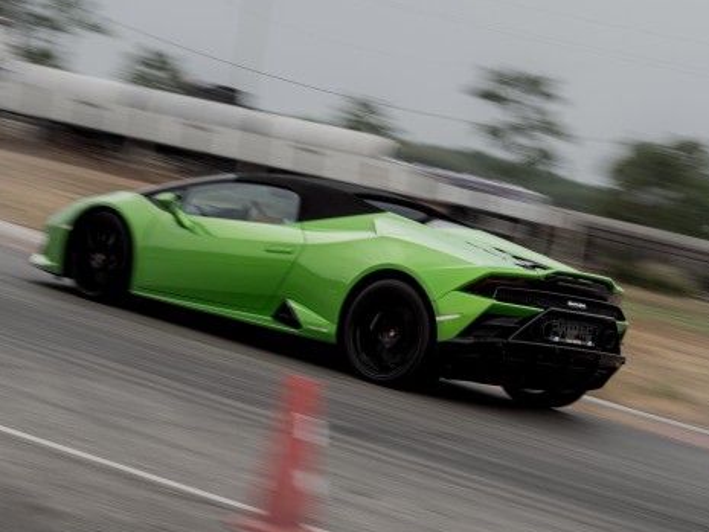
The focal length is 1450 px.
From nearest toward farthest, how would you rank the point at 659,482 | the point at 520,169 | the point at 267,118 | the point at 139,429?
1. the point at 139,429
2. the point at 659,482
3. the point at 267,118
4. the point at 520,169

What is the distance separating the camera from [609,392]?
1272cm

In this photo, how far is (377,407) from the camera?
29.5 feet

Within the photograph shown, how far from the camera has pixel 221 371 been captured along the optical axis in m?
9.24

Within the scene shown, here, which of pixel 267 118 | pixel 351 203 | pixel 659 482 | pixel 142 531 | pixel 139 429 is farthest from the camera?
pixel 267 118

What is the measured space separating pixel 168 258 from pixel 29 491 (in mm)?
5294

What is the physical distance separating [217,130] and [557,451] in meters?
28.6

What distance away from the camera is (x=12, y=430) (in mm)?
6525

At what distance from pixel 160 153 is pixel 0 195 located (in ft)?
51.6

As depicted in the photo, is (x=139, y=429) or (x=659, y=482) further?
(x=659, y=482)

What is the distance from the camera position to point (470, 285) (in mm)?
9553

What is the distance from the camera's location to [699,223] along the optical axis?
48654 millimetres

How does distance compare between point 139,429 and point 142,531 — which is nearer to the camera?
point 142,531

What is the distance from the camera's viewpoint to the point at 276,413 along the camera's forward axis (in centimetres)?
808

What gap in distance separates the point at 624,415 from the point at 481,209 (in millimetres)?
22869

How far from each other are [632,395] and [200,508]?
760 centimetres

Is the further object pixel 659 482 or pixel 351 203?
pixel 351 203

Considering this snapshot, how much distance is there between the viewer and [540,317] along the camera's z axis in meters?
9.61

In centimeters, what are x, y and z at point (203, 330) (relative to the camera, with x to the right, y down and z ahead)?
(-116, 49, 1116)

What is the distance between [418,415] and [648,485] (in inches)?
59.6

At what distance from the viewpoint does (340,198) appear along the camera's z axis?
10.5 metres

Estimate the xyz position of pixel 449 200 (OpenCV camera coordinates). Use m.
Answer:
(2.20, -1.52, 33.67)

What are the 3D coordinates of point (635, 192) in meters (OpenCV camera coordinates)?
(9.64, -2.51, 49.81)
